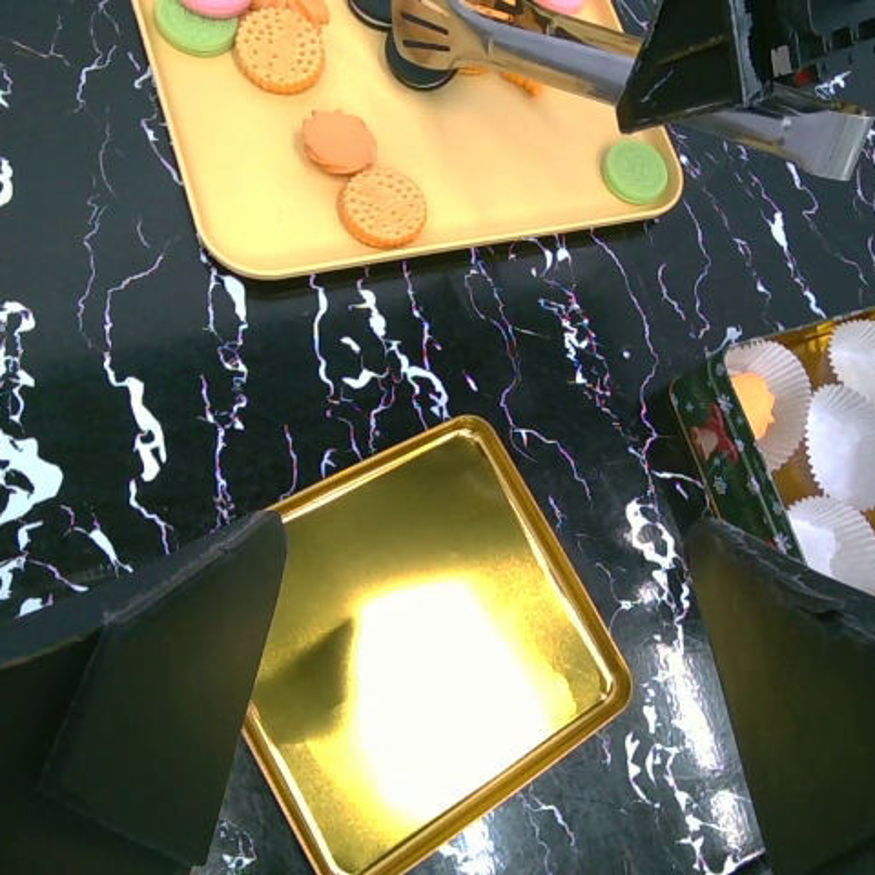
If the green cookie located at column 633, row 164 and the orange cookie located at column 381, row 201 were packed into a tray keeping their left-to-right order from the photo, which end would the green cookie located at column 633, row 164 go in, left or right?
Right.
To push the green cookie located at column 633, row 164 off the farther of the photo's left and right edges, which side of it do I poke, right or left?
Right.
